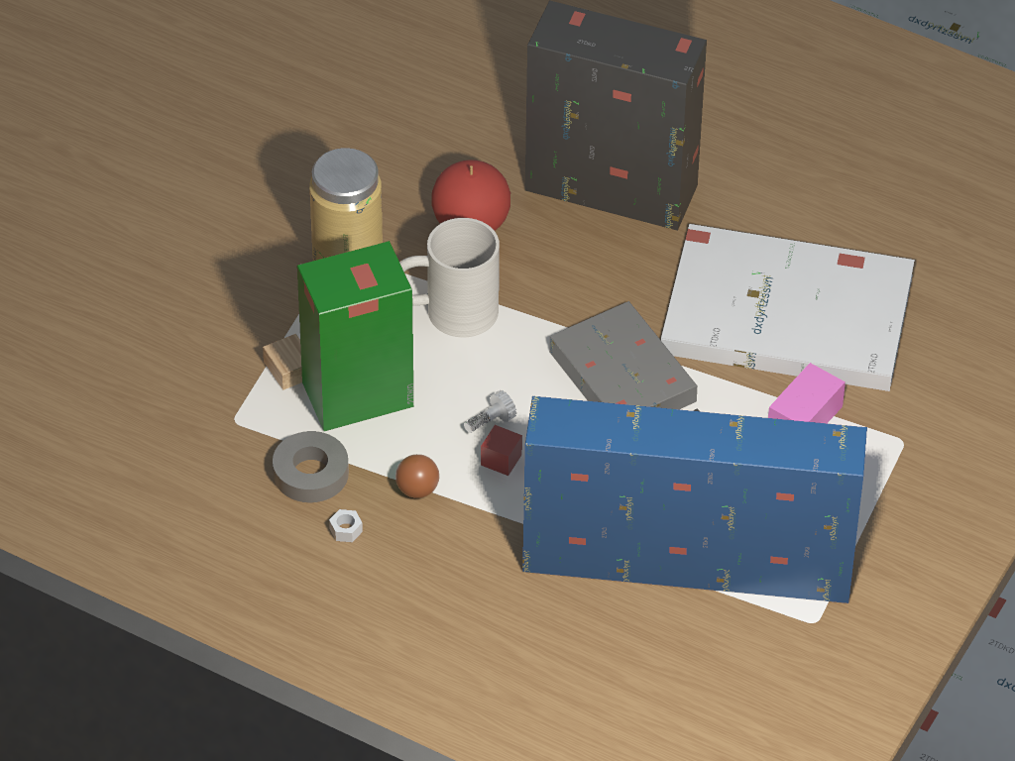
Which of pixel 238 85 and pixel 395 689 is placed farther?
pixel 238 85

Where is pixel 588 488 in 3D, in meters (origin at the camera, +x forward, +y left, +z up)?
(3.563, -0.070, -0.093)

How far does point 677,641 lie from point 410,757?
1.560 ft

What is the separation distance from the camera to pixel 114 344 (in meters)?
3.835

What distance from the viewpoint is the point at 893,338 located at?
3819 millimetres

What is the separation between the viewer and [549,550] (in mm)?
3636

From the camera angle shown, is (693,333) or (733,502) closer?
(733,502)

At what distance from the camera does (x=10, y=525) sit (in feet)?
12.120

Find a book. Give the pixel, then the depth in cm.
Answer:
(788, 306), 384.3 cm

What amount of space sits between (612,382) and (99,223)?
53.4 centimetres

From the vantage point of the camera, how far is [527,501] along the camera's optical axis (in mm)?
3587

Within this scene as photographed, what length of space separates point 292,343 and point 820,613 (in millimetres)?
560

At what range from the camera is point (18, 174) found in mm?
3974

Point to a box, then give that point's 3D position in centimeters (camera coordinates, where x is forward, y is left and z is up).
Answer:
(356, 335), at (368.2, 13.5, 4.0)

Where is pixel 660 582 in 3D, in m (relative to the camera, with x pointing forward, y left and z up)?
(3.652, -0.136, -0.179)

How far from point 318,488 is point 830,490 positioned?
1.573ft

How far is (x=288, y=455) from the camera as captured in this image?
372.5cm

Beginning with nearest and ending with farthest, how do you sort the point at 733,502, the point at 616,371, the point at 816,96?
the point at 733,502, the point at 616,371, the point at 816,96

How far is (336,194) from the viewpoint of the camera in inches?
149.47
